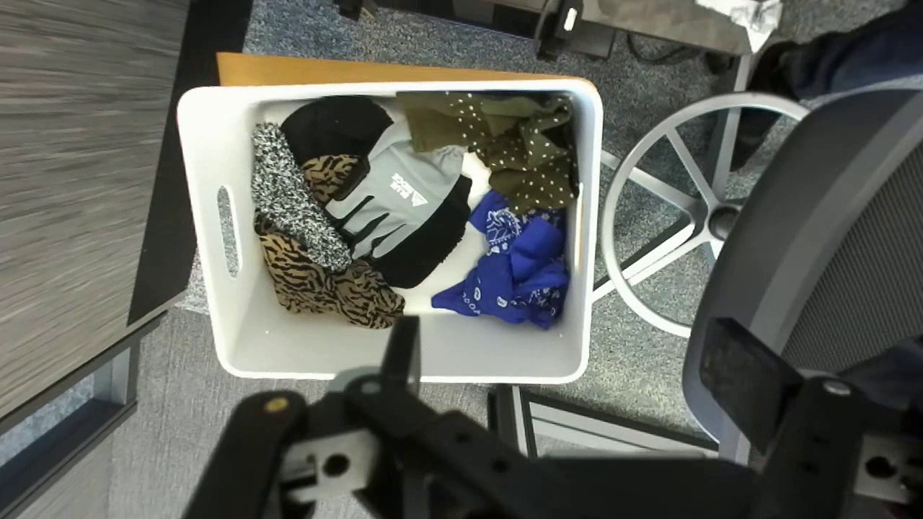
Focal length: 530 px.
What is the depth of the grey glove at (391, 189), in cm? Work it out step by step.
True size ≈ 8.8 cm
Opposite edges: (368, 171), (428, 218)
Apparent size = √((428 − 368)² + (218 − 171)²) = 76 px
Depth = focal length × true size / apparent size = 530 × 8.8 / 76 = 61.4 cm
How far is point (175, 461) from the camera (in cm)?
157.6
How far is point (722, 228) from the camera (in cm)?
106.6
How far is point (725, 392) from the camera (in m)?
0.146
